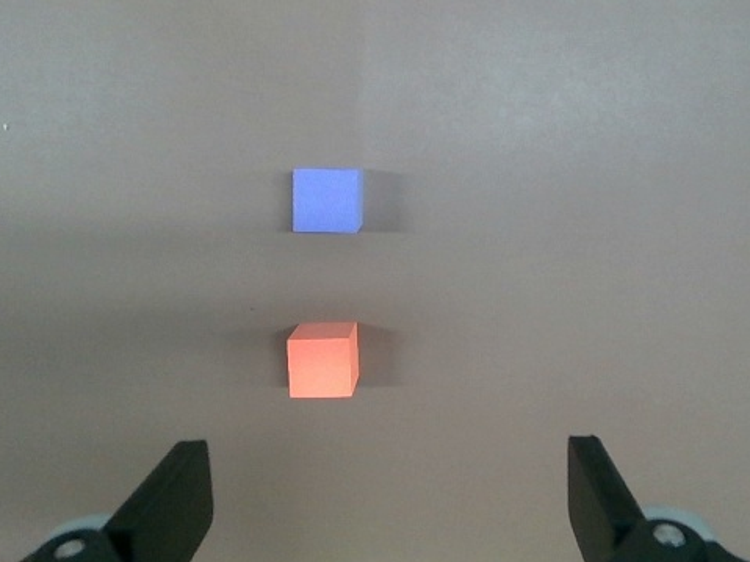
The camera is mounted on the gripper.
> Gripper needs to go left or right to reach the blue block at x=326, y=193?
Left!
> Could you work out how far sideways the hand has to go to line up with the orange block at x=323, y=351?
0.090 meters left.
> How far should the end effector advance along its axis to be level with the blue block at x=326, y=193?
Still 0.414 meters.
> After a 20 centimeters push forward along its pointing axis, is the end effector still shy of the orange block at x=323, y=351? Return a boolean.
True
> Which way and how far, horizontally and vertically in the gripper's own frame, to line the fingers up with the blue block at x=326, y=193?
It's 0.082 meters left and 0.045 meters up in the gripper's frame.
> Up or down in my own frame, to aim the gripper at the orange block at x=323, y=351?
Move the gripper down.
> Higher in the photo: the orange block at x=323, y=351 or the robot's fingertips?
The orange block at x=323, y=351 is higher in the photo.
